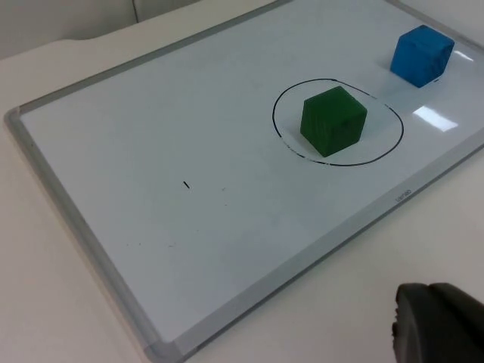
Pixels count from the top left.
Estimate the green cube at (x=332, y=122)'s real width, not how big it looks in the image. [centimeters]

My estimate is 7.4 centimeters.

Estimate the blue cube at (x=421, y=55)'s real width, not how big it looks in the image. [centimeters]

My estimate is 7.0 centimeters.

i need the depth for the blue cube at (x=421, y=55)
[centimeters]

It's 56.7 centimeters away.

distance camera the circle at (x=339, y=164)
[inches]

About 20.2 inches from the camera.

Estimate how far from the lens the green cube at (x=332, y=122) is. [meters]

That's 0.484 meters.

